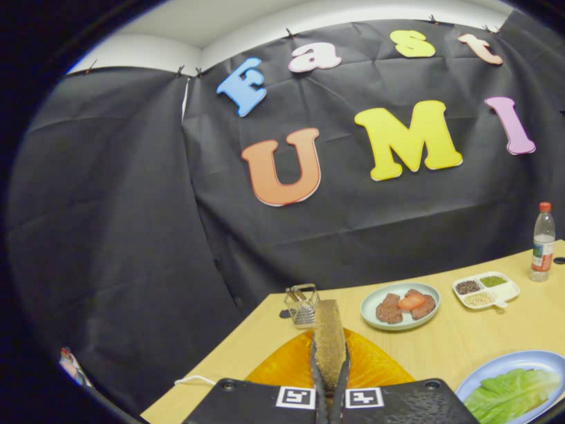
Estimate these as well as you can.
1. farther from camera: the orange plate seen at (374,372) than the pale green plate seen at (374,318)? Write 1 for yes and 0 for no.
0
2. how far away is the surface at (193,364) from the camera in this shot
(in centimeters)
Roughly 61.0 cm.
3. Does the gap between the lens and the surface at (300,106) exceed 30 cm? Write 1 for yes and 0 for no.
1
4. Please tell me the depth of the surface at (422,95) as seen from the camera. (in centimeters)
It's roughly 62.9 cm from the lens.
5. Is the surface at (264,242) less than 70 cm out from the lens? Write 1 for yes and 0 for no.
0
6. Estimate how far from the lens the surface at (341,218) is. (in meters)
0.801 m, roughly.
